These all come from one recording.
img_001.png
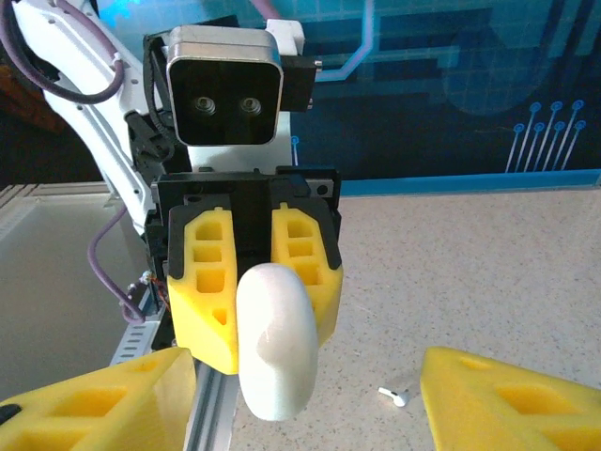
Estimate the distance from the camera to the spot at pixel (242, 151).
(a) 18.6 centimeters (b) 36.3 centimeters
(a)
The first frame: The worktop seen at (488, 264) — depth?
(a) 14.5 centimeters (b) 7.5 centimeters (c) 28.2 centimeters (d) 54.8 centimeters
(d)
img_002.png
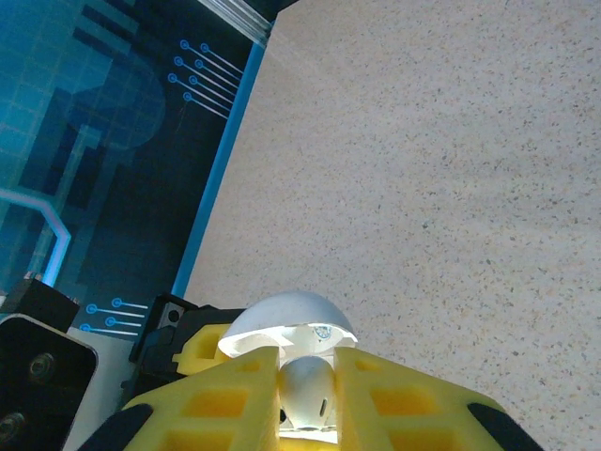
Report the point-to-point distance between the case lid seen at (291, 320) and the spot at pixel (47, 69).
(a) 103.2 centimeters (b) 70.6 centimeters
(b)
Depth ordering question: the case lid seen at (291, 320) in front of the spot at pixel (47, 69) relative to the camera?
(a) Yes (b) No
(a)
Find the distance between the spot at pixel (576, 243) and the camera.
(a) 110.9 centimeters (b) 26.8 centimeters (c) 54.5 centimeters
(b)
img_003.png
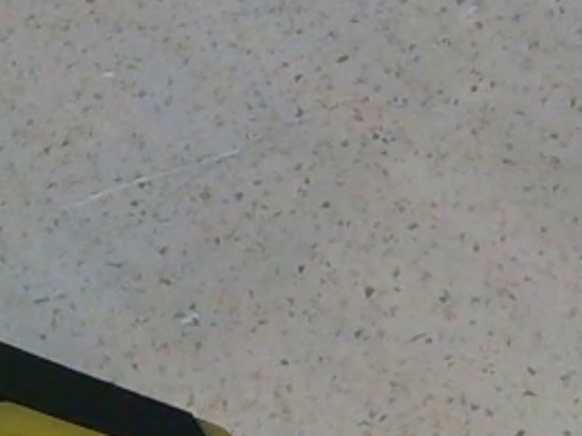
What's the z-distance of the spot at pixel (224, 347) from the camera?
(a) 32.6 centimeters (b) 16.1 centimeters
(a)
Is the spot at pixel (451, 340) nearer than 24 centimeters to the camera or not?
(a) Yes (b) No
(b)
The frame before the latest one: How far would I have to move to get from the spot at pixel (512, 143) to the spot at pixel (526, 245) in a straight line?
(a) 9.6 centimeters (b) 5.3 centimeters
(a)
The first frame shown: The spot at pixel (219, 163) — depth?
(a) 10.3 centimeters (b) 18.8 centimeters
(b)
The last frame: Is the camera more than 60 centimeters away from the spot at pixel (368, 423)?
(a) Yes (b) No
(b)
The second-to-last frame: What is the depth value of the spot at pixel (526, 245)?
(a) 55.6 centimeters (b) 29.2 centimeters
(b)
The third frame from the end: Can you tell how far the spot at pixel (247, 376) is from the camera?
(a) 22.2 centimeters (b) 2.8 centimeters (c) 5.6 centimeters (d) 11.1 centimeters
(d)
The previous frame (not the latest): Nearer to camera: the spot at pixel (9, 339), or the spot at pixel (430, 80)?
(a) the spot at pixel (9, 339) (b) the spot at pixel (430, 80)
(a)
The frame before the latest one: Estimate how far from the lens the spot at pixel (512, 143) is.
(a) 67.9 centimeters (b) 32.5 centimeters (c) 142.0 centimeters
(b)
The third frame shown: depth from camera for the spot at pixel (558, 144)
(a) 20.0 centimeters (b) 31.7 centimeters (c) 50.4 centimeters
(b)
